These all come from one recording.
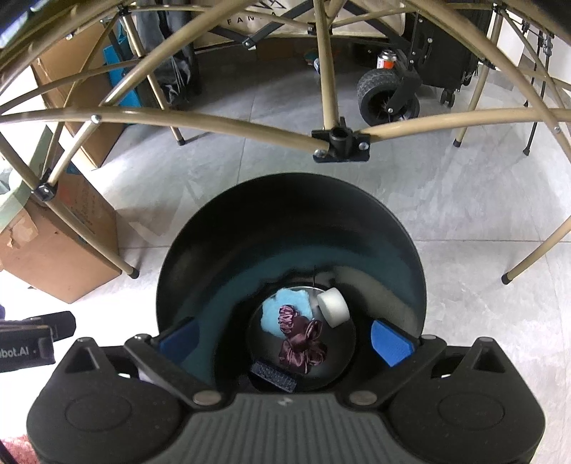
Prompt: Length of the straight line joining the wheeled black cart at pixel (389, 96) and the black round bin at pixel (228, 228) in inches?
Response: 22.9in

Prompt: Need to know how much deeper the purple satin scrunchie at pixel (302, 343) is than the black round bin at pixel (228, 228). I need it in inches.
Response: 2.8in

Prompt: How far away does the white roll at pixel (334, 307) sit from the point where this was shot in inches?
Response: 15.8in

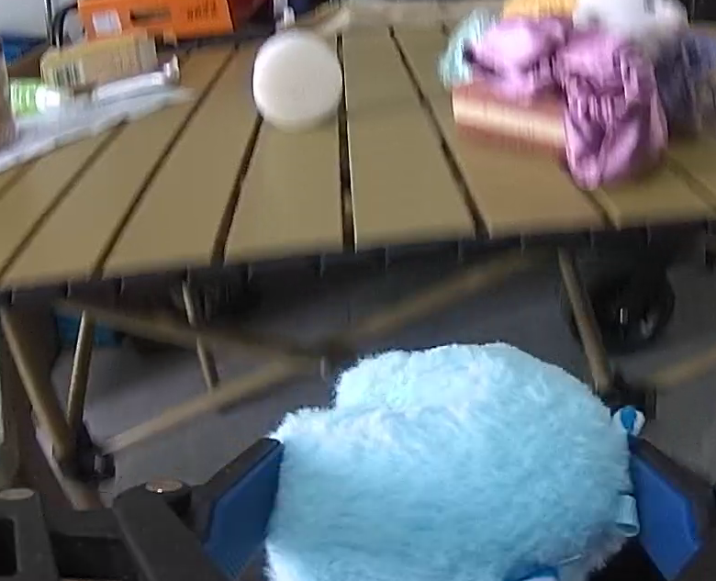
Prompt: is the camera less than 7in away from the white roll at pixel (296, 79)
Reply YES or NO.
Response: NO

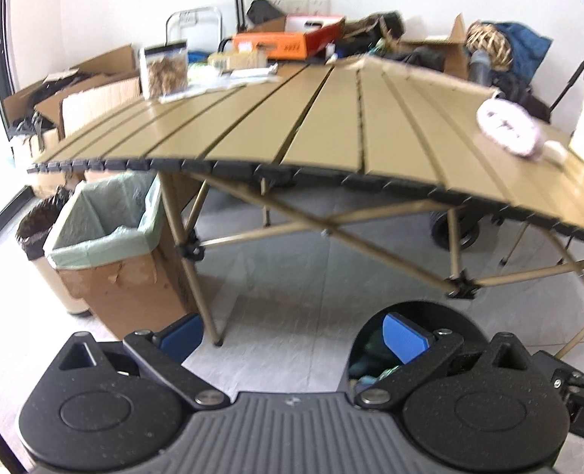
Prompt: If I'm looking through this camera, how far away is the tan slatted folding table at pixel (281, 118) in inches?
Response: 10.5in

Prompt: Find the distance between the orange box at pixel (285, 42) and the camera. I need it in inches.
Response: 23.7in

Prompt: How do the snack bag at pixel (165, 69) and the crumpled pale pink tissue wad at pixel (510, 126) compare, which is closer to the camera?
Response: the crumpled pale pink tissue wad

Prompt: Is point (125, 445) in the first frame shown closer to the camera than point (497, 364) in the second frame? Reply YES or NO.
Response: YES

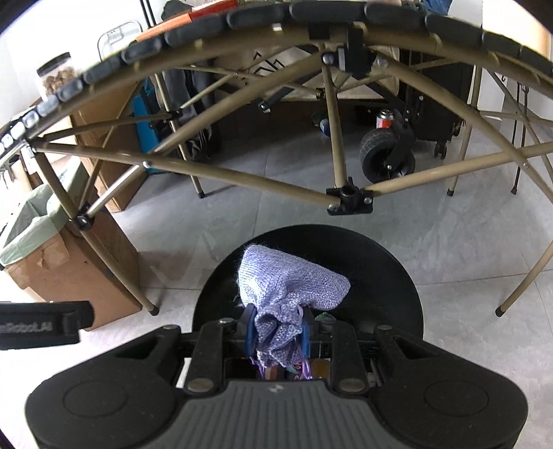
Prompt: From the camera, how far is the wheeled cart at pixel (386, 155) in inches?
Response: 26.6in

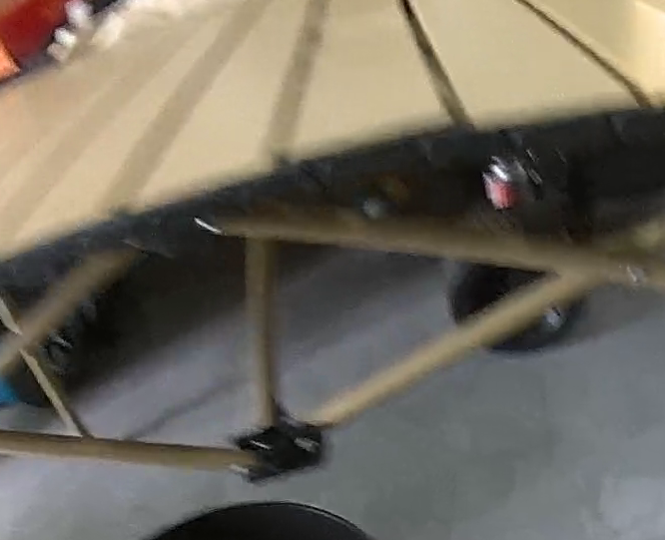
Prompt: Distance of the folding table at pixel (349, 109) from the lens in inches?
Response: 10.5in

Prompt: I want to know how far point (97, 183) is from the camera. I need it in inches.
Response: 11.1in

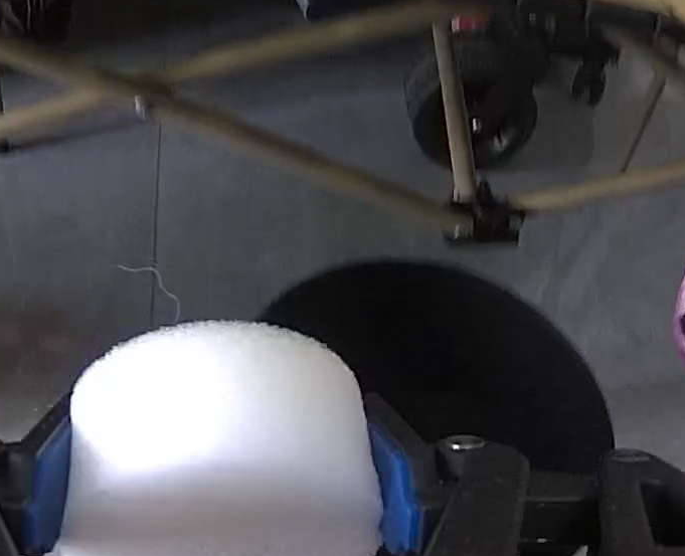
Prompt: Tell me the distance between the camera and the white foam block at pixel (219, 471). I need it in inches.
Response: 4.4in

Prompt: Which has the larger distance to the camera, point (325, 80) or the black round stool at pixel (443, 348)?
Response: point (325, 80)

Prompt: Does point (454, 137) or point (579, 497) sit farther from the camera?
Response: point (454, 137)

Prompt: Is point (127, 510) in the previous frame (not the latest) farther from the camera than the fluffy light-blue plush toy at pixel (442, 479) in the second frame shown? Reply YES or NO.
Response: YES

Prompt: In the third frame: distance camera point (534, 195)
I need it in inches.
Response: 7.0in

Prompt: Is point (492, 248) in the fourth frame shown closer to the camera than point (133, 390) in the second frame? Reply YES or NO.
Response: YES

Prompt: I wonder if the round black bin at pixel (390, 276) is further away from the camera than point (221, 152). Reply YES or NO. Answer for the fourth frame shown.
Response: NO

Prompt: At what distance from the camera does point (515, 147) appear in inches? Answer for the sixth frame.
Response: 38.1in

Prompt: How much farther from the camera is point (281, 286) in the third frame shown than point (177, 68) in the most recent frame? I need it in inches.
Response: 15.0in

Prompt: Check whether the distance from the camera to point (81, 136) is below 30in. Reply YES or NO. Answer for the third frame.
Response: YES

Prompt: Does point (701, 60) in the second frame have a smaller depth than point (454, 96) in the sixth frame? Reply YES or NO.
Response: YES

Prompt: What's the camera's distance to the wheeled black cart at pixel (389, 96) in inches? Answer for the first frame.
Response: 21.9in

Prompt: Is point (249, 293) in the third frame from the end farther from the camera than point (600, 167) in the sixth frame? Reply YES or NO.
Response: NO

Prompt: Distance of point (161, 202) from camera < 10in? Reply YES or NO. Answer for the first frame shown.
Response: NO

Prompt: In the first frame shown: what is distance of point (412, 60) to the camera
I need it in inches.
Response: 18.1in

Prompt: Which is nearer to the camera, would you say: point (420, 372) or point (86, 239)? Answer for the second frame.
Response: point (420, 372)

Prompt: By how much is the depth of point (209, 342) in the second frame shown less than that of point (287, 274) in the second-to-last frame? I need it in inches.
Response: 33.5in

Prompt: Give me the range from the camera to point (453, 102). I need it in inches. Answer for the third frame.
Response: 16.0in

